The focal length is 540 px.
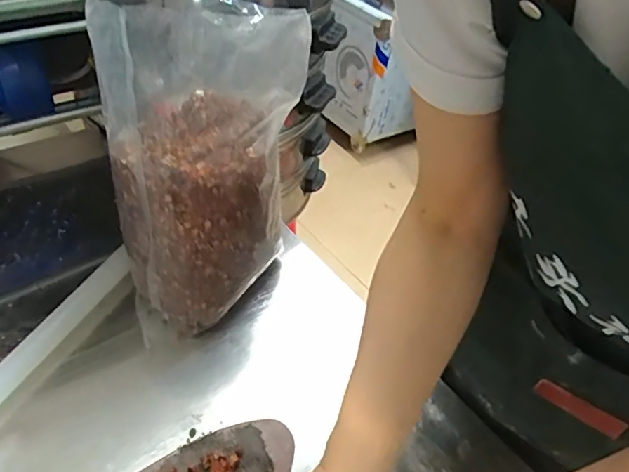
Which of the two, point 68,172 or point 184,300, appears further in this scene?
point 68,172

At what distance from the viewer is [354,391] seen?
37.5cm

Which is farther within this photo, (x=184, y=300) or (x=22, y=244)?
(x=22, y=244)

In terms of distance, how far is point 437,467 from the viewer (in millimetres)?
471

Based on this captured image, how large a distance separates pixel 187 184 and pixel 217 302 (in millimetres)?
136

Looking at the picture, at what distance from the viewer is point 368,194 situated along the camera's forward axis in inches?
81.74

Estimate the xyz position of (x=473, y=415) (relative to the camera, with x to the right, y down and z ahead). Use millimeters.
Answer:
(153, 176, 530)

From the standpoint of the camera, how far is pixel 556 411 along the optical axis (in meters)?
0.449

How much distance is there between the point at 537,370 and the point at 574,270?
140 millimetres

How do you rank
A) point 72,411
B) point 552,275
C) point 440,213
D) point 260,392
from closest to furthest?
point 552,275, point 440,213, point 72,411, point 260,392

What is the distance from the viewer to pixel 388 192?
2134 millimetres

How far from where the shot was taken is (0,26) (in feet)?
1.501

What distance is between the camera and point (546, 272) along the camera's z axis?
0.358m

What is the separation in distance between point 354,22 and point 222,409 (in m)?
1.309

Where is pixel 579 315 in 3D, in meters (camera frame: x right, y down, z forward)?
(0.166, 0.051, 0.356)

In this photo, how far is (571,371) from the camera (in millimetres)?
415

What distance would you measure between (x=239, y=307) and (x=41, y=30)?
32.4 cm

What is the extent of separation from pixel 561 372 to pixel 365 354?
0.506 ft

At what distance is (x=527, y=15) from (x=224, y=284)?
14.00 inches

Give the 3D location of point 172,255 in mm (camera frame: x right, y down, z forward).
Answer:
(-134, 19, 491)

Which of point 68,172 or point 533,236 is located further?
point 68,172

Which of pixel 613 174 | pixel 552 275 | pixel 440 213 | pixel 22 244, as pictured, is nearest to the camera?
pixel 613 174

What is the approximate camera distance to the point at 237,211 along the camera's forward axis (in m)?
0.492
